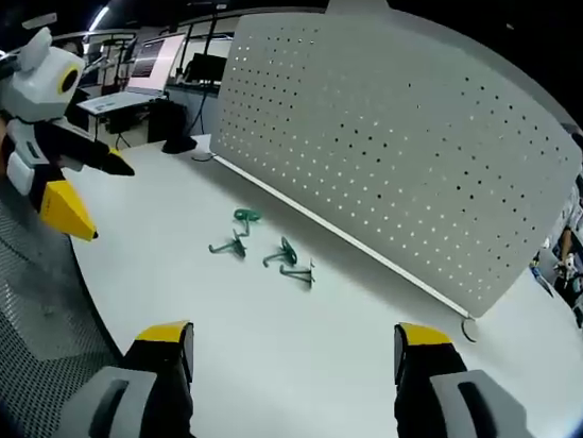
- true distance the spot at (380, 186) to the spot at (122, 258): 38.4 centimeters
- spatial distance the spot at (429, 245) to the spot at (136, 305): 41.0 centimeters
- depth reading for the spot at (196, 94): 201.0 centimeters
